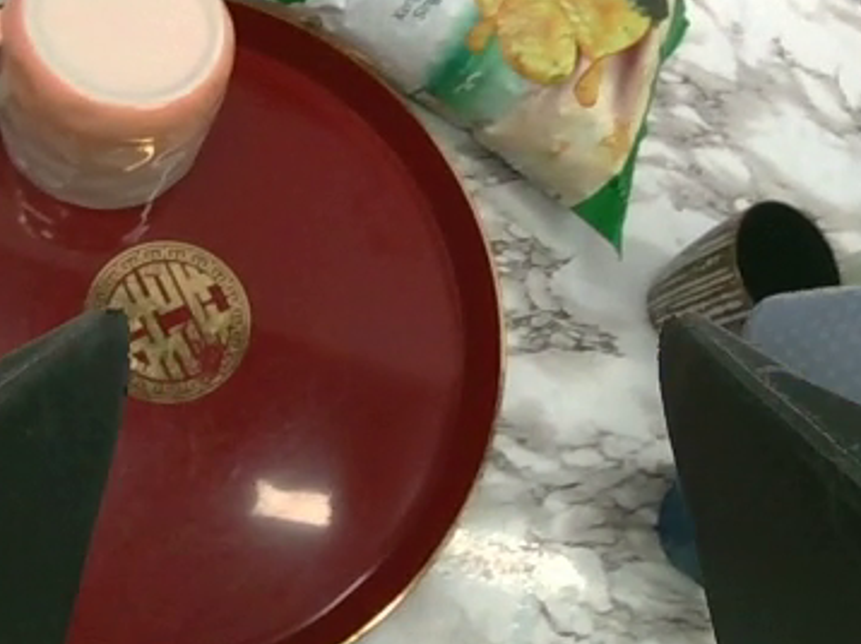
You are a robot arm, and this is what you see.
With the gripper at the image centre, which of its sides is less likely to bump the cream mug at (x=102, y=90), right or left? right
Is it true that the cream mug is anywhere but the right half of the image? yes
